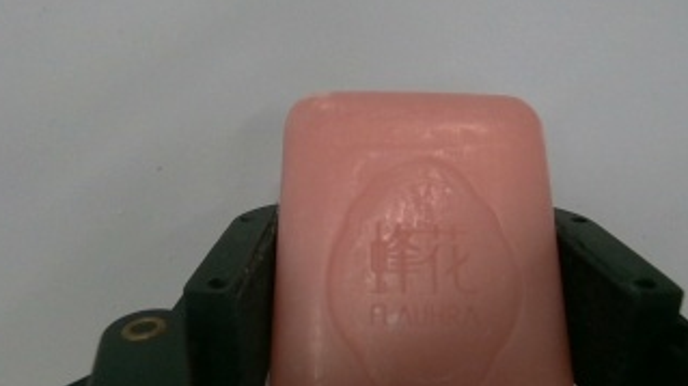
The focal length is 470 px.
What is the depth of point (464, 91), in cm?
12.2
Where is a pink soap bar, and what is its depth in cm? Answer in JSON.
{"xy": [423, 384], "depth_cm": 7.1}
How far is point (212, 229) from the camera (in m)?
0.110
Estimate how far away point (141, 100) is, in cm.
12.0
